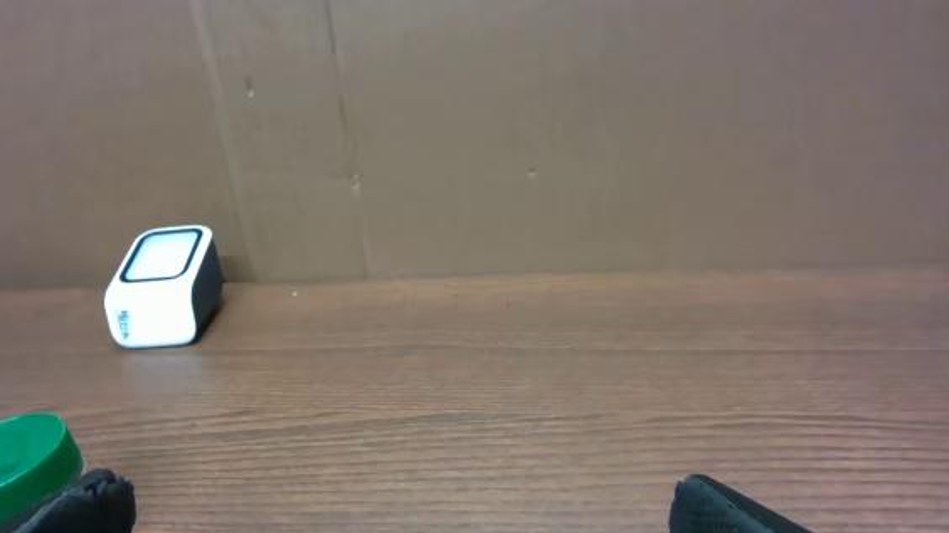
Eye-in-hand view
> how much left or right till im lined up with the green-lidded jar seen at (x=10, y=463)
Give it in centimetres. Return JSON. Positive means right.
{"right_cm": -20.4}
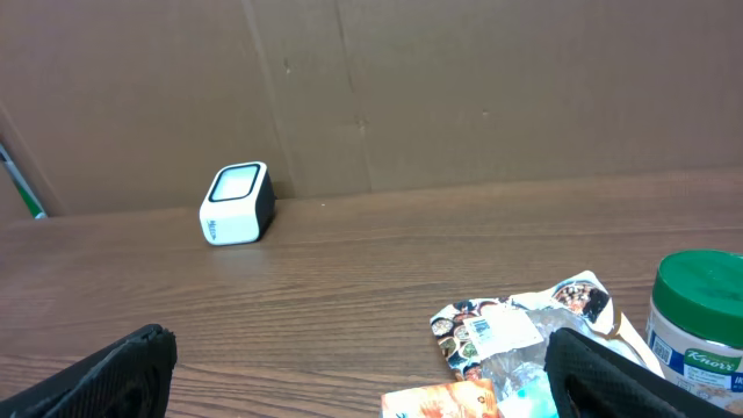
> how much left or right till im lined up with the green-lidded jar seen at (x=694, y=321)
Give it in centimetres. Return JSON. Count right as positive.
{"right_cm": 19.2}
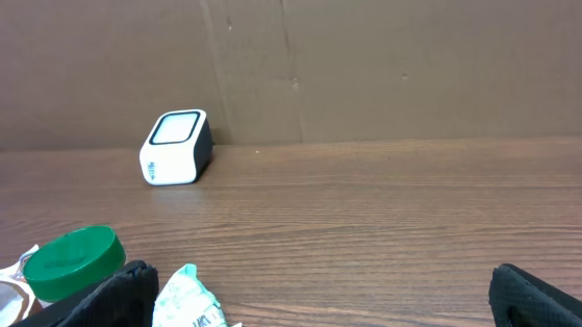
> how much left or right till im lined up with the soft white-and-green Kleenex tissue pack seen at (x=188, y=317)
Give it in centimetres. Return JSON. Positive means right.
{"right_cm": -11.7}
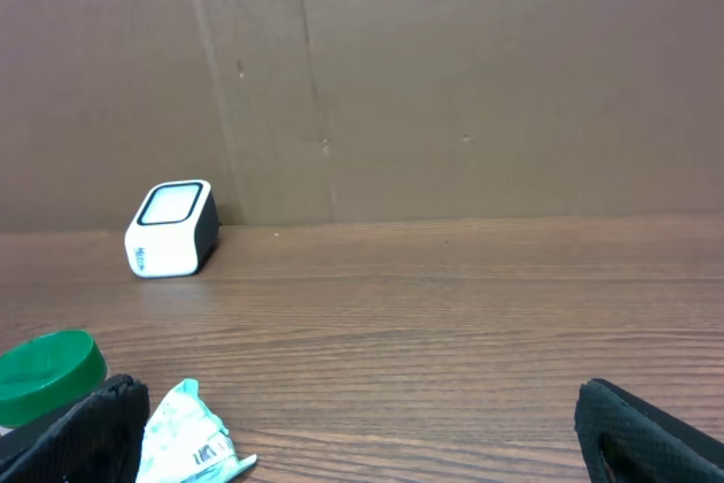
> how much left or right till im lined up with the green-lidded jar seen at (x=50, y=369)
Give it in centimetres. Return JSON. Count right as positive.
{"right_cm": -20.4}
